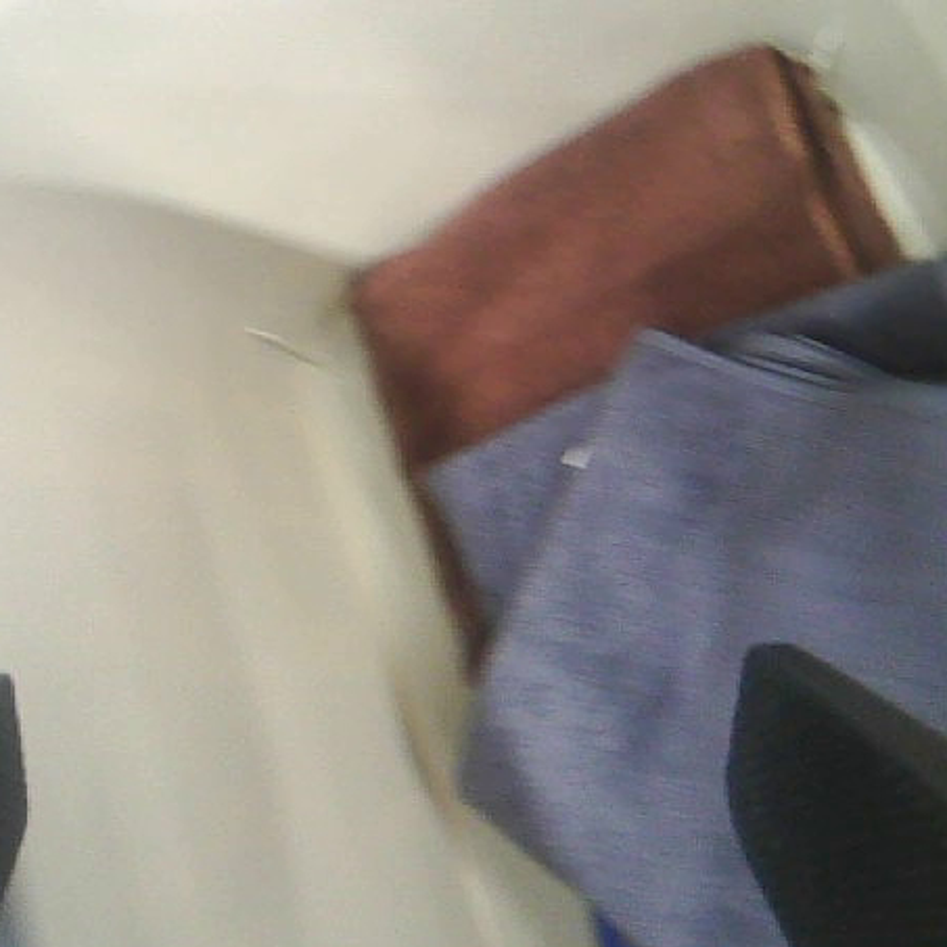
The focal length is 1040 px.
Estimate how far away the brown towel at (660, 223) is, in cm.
32.7
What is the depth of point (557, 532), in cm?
31.0
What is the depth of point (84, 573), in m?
0.25
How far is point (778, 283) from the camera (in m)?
0.31
